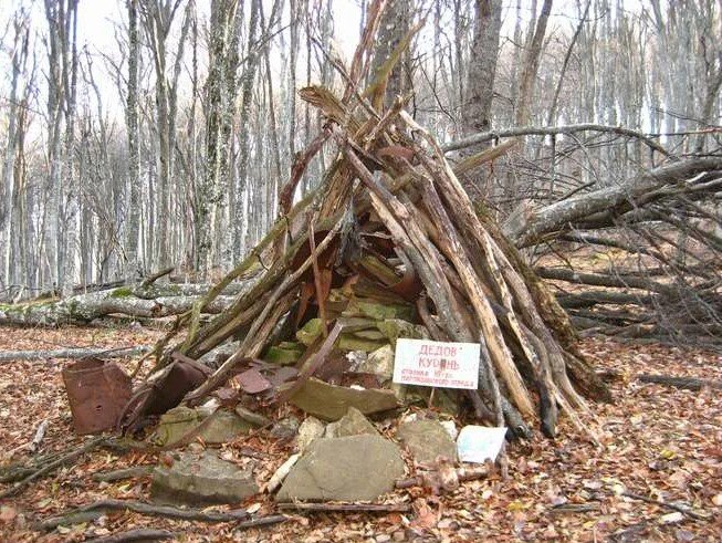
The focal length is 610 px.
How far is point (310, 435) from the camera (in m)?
3.49
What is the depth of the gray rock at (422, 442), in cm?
328.7
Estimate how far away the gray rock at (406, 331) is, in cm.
392.6
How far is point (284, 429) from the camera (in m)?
3.58
